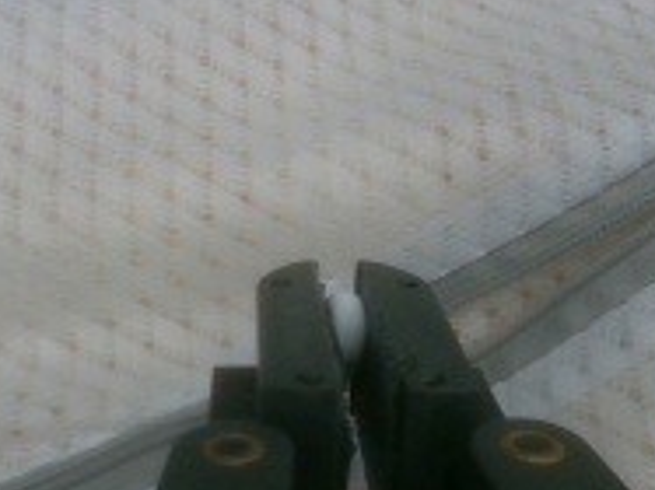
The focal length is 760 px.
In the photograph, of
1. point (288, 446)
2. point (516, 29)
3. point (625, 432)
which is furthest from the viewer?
point (516, 29)

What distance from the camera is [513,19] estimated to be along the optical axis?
5.90 inches

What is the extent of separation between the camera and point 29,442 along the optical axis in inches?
4.50

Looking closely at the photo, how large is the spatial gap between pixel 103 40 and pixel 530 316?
92 millimetres

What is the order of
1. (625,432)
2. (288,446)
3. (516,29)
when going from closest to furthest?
(288,446)
(625,432)
(516,29)

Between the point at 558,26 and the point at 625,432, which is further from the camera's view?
the point at 558,26

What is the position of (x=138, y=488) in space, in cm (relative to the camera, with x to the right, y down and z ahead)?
(-2.5, 3.2, 9.7)

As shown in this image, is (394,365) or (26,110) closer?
(394,365)

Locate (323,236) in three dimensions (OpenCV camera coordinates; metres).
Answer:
(-0.001, -0.001, 0.133)

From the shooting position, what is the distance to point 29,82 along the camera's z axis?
0.448 ft

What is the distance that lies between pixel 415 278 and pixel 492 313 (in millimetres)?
36

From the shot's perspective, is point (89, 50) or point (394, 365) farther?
point (89, 50)

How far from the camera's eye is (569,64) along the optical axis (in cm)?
14.7

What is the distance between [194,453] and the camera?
0.069m

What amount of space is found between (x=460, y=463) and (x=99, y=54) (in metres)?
0.104

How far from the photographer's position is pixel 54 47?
13.9 cm

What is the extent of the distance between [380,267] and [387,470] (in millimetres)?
30

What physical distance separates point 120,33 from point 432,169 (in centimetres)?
6.3

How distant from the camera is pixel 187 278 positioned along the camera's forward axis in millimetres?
128

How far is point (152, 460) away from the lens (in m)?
0.099

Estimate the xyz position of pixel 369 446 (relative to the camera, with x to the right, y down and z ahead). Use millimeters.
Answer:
(5, 23, 86)

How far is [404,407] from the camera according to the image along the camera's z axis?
7.7 cm

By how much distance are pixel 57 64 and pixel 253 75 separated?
0.036 metres
